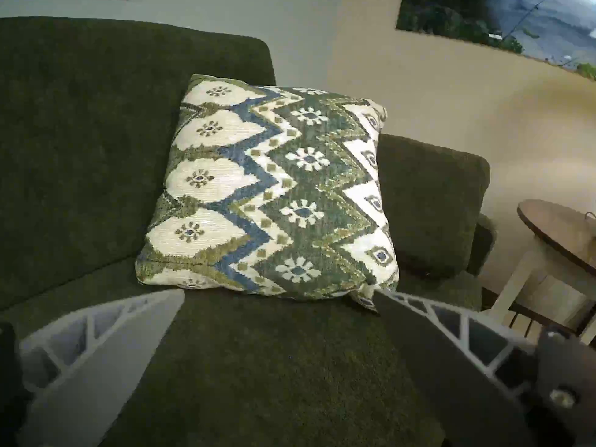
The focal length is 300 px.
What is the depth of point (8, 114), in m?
0.352
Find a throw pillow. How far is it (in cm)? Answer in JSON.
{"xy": [269, 189], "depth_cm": 41.7}
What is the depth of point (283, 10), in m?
1.214
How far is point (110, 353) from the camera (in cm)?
7.7
